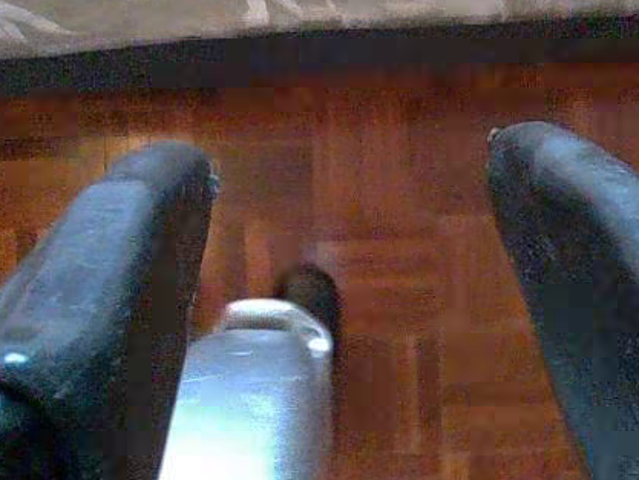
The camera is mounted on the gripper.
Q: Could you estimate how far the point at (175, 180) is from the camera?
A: 8.1 centimeters
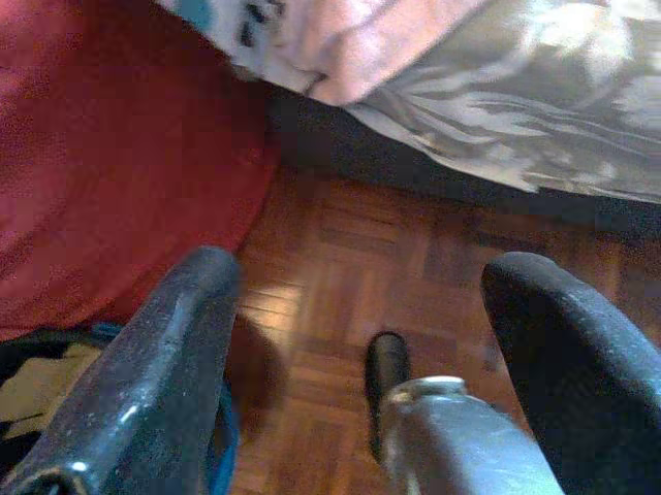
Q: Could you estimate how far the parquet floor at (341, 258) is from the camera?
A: 68.4 centimeters
